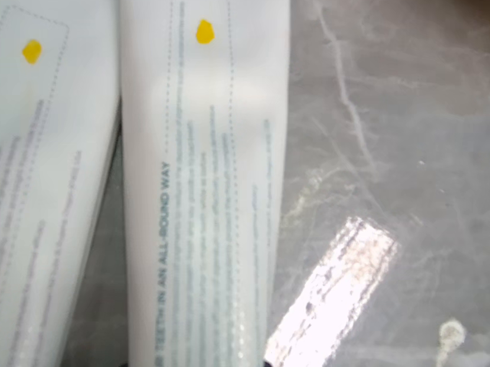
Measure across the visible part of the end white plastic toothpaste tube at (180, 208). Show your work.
True size ≈ 4.0 cm
Opposite edges: (125, 208), (280, 208)
Size in the image = 280 - 125 = 155 px
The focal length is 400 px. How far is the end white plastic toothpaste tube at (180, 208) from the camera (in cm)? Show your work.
Distance from the camera = focal length * true size / size in the image = 400 * 4.0 / 155 = 10.3 cm
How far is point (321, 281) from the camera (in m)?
0.111
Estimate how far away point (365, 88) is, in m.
0.123
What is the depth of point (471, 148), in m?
0.125
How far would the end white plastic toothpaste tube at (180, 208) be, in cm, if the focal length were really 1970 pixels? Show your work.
Distance from the camera = focal length * true size / size in the image = 1970 * 4.0 / 155 = 50.8 cm
